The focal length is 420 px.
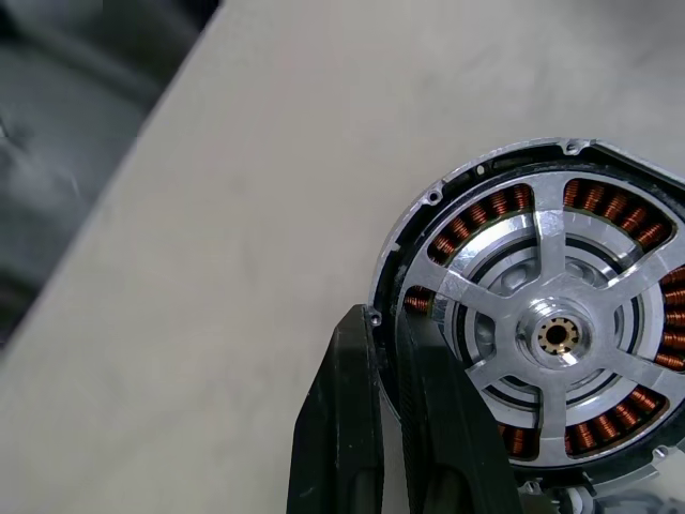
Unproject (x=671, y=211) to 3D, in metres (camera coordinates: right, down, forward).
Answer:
(0.072, -0.011, 0.089)

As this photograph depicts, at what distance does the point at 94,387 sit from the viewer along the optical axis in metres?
0.134

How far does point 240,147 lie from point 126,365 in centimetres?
8.1

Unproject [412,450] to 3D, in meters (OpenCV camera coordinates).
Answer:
(0.013, 0.032, 0.072)

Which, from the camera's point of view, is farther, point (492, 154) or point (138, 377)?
point (138, 377)

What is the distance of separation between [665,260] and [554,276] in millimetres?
23

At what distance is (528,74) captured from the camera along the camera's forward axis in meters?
0.164

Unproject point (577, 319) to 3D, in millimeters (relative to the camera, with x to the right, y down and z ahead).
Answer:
(52, 13, 91)

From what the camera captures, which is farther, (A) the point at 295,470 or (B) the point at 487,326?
(B) the point at 487,326

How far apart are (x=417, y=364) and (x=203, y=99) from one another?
4.78 inches

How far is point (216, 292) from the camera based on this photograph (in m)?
0.138

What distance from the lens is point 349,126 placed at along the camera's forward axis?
0.152 meters

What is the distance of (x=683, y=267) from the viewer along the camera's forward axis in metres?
0.098

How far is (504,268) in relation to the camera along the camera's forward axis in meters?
0.096

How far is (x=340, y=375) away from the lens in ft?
0.237

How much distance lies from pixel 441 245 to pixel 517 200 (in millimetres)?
20

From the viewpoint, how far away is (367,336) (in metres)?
0.083

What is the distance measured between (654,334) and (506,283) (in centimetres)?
3.5

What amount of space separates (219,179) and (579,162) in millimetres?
107

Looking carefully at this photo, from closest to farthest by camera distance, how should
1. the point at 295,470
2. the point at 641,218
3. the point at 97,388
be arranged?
the point at 295,470, the point at 641,218, the point at 97,388

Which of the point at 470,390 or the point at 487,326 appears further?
the point at 487,326

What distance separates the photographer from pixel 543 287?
9.2cm

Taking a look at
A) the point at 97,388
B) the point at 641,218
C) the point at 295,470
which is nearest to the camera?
the point at 295,470
